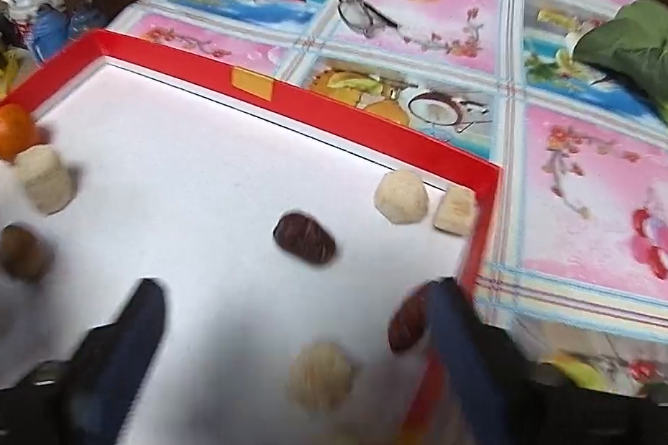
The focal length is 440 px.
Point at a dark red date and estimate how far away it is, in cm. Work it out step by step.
Pixel: (305, 238)
Endpoints: (277, 223), (336, 255)
Size in pixels = sqrt((336 - 277)**2 + (255 - 223)**2) = 67 px
Actual size ~ 2.7 cm
Depth = focal length * actual size / size in pixels = 440 * 2.7 / 67 = 17.7 cm
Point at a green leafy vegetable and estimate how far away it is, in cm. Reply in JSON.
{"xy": [661, 58], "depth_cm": 21.9}
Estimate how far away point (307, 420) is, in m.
0.135
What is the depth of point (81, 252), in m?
0.175
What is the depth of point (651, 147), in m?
0.220
